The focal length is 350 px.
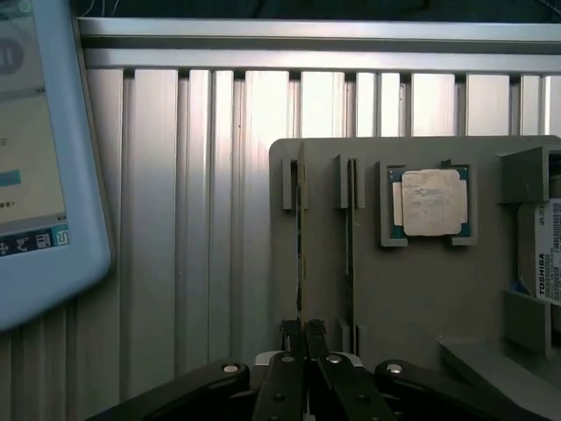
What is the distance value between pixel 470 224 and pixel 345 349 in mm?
116

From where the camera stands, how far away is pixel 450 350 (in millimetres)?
227

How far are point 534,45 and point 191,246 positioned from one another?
28.6cm

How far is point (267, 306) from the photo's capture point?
0.801 ft

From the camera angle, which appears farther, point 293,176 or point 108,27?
point 108,27

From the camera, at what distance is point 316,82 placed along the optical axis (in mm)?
247

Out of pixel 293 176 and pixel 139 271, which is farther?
pixel 139 271

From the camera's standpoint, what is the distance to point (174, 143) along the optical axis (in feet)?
0.810

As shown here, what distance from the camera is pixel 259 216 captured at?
0.804 ft

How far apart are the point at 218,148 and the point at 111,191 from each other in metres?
0.083

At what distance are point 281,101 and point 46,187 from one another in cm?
16.5

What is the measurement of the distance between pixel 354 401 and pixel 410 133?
0.209 meters

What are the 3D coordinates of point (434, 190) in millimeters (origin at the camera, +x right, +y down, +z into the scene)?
(101, -16, 225)

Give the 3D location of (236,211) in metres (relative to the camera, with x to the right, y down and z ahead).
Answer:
(-0.031, -0.002, 0.248)

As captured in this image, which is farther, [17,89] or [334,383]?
[17,89]

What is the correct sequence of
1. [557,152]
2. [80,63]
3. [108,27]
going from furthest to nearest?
[108,27]
[80,63]
[557,152]

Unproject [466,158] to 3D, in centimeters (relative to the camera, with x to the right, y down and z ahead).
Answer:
(13.1, -3.9, 23.9)

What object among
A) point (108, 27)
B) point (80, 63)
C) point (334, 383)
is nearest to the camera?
point (334, 383)

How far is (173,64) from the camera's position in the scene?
248 mm

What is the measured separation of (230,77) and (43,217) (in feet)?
0.507

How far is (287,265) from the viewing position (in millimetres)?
241

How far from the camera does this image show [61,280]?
0.691ft

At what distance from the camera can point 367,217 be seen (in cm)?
23.8
